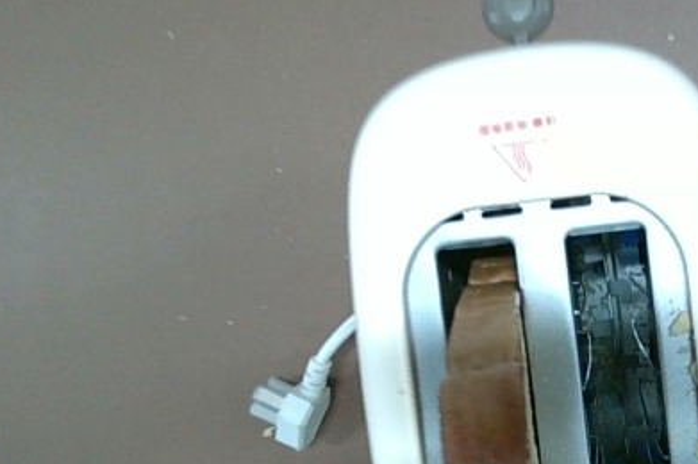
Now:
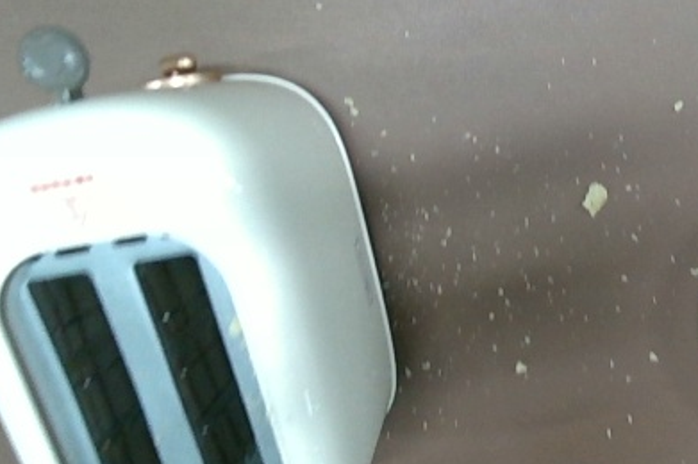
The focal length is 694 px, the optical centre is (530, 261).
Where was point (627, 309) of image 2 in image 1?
out of view
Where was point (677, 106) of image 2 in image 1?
out of view
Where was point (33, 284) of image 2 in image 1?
[444, 253]
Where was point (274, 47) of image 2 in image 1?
hidden
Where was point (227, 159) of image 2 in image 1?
[696, 117]
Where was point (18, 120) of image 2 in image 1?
[472, 59]
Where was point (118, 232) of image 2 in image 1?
[560, 191]
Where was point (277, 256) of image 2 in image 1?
out of view
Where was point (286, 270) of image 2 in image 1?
out of view
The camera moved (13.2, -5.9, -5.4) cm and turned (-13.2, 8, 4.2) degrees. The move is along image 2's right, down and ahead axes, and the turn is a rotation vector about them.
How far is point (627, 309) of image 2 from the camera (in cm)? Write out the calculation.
Match in image 1: out of view, so can't triangulate
Estimated depth ≈ 45.5 cm
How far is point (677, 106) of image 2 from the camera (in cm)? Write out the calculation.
Match in image 1: out of view, so can't triangulate
Estimated depth ≈ 42.0 cm
